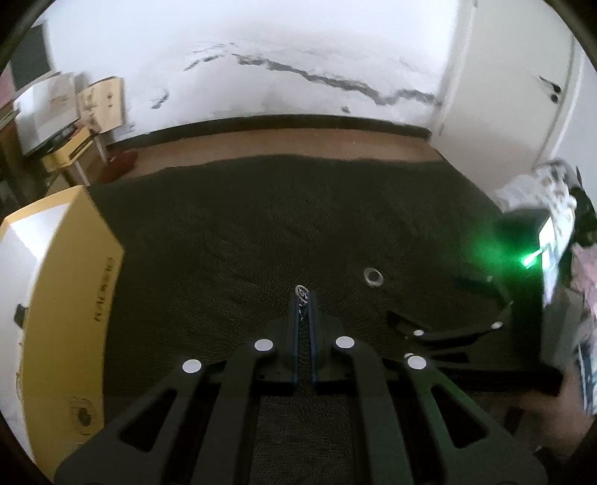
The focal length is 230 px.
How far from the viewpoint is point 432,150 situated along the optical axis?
4.908ft

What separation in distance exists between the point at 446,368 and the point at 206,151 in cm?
141.1

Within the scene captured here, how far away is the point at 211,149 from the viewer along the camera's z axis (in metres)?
1.215

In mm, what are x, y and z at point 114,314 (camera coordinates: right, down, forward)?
(-199, 78, 177)

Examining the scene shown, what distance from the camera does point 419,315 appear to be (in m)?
0.209

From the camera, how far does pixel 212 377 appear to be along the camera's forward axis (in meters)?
0.065

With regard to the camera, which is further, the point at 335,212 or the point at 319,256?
the point at 335,212

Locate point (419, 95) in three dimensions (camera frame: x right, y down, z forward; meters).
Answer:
(0.904, -1.105, 1.289)

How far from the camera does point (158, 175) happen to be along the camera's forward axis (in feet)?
1.058

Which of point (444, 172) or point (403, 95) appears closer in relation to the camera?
point (444, 172)

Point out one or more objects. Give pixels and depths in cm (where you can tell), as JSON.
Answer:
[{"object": "small silver ornament", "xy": [301, 292]}, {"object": "yellow box", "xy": [67, 306]}, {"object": "dark patterned cloth", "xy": [261, 224], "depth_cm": 27.0}]

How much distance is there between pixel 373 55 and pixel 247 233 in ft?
5.025

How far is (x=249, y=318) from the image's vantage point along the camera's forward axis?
198 millimetres

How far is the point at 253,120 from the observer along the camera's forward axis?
1.321 meters

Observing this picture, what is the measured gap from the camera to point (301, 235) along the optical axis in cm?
26.3

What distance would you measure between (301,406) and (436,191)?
15.29 inches

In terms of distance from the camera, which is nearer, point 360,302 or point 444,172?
point 360,302

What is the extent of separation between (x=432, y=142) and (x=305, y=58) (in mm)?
1173
